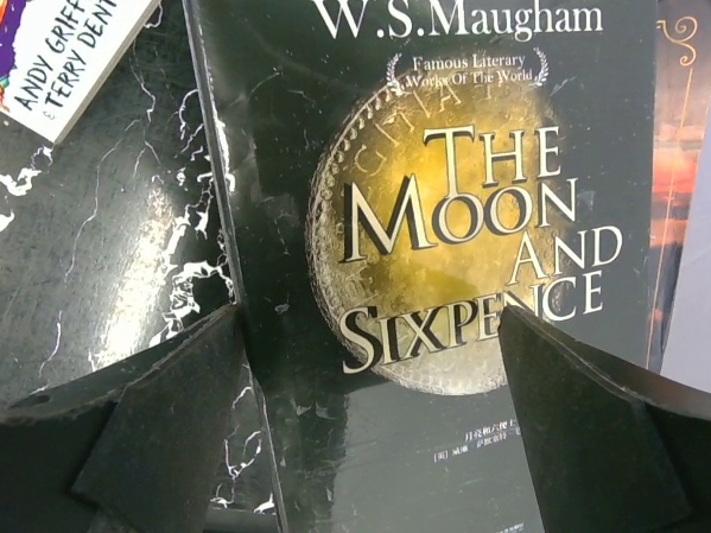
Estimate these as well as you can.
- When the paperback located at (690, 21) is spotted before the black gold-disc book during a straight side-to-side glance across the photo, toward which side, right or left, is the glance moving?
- Left
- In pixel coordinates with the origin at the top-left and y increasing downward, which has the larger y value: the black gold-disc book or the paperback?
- The black gold-disc book
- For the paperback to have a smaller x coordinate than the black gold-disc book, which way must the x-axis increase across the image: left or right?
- Left
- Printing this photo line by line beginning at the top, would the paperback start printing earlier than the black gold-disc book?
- Yes
